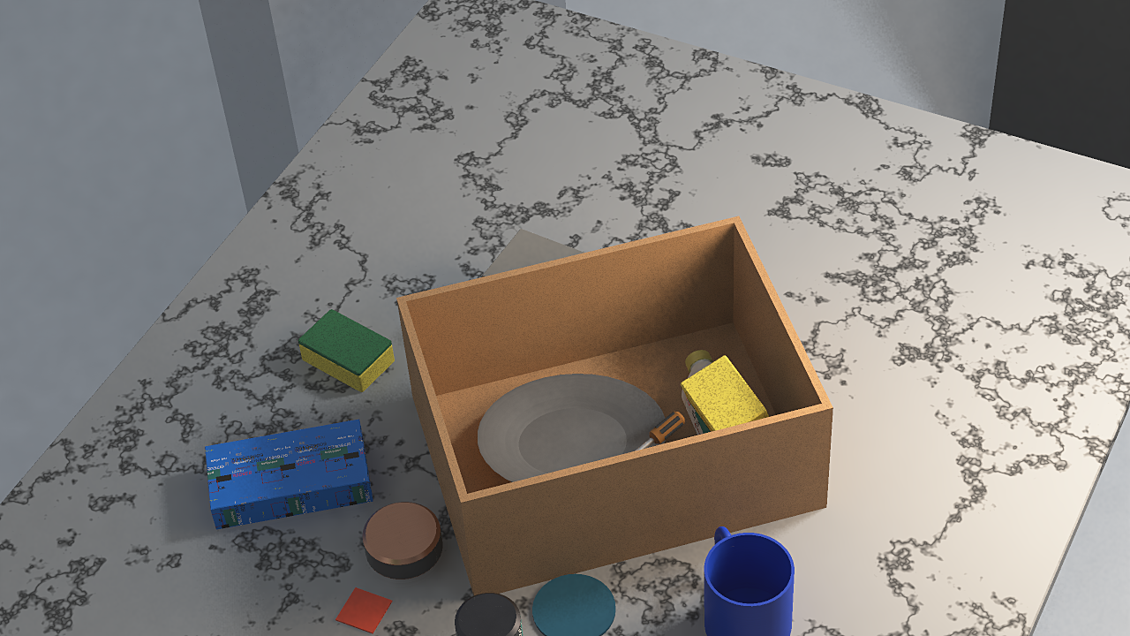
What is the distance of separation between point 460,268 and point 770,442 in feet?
1.821

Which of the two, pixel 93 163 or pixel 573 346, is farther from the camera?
pixel 93 163

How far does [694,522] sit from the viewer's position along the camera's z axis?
88.34 inches

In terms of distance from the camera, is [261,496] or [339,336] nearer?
[261,496]

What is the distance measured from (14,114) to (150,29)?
33.9 centimetres

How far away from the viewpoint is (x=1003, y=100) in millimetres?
3631

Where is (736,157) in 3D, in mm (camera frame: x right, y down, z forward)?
(221, -206, 2680)

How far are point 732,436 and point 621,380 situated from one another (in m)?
0.267

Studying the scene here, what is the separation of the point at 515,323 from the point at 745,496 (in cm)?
34.2

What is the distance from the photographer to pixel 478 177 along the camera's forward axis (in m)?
2.680

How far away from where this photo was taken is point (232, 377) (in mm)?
2469

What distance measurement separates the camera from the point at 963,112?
393.8 centimetres

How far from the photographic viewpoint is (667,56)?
111.15 inches

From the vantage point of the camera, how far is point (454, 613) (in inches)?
87.52

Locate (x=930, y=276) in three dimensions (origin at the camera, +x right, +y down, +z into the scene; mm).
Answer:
(441, -50, 2520)

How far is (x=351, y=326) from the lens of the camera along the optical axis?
246.5 cm

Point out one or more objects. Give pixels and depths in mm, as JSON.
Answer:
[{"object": "mug", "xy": [748, 581], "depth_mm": 2212}]
